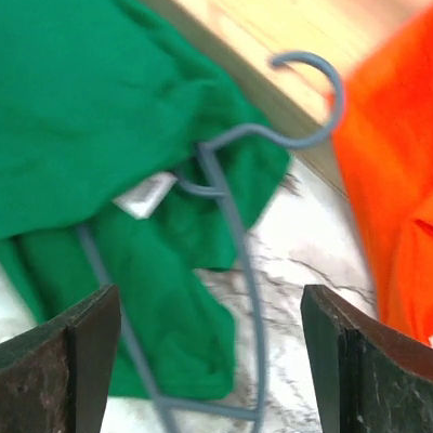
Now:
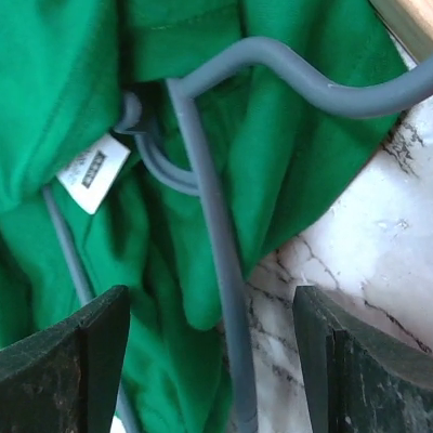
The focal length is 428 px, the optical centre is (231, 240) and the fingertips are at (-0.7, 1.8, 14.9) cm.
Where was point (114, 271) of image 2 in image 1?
[157, 253]
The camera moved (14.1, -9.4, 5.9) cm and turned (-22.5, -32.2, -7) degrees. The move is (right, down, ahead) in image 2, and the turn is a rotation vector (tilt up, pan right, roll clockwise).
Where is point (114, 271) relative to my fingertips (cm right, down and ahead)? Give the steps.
Same point in image 1: (157, 253)
Lens distortion: small
Without the rotation = (157, 253) rotated by (22.5, 32.2, 7) degrees = (425, 74)
Shift in x = 425 - 114 = 311 px
Pixels from centre = 425 - 231 = 194 px
Depth = (focal length * move right - pixels from centre * move ahead) / shift = (428 * 14.1 - 194 * 5.9) / 311 = (6034.8 - 1144.6) / 311 = 4890.2 / 311 = 15.7 cm
Right of the camera = (x - centre x) * depth / focal length = (114 - 231) * 15.7 / 428 = -4.3 cm
Down from the camera = (y - centre y) * depth / focal length = (271 - 240) * 15.7 / 428 = 1.1 cm
Offset = (right, down, depth) - fingertips = (-4.3, 1.1, 15.7) - (-0.7, 1.8, 14.9) = (-3.6, -0.7, 0.8) cm
Between the fingers? maybe
